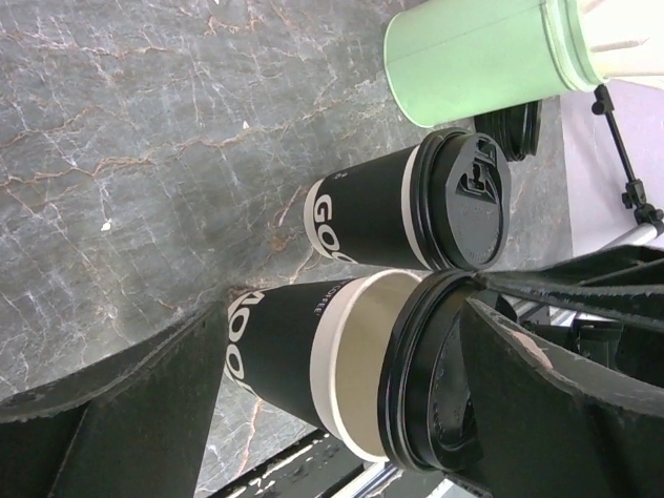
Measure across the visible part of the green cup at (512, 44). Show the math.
True size ≈ 15.3 cm
Edges: (387, 73), (582, 28)
Size in the image = √((582 − 387)² + (73 − 28)²) = 200 px
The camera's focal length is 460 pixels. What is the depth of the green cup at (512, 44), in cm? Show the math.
Depth = focal length × true size ÷ size in the image = 460 × 15.3 ÷ 200 = 35.2 cm
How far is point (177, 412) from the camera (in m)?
0.102
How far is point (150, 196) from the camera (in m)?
0.240
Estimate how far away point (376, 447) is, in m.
0.186
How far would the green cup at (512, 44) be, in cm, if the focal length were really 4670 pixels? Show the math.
Depth = focal length × true size ÷ size in the image = 4670 × 15.3 ÷ 200 = 357.3 cm
